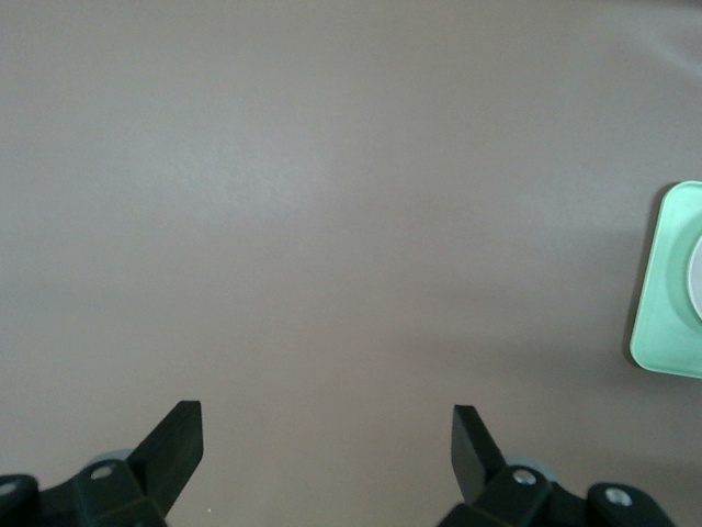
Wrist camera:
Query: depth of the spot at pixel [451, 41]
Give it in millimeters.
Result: 575 millimeters
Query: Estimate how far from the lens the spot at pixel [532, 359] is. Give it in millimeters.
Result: 609 millimeters
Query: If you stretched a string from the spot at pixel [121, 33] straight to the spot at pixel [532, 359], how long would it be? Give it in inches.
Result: 29 inches
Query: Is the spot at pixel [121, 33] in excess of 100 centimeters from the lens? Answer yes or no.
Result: no
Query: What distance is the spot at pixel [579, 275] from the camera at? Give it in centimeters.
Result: 60 centimeters
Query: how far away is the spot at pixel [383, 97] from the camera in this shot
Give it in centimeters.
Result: 59 centimeters
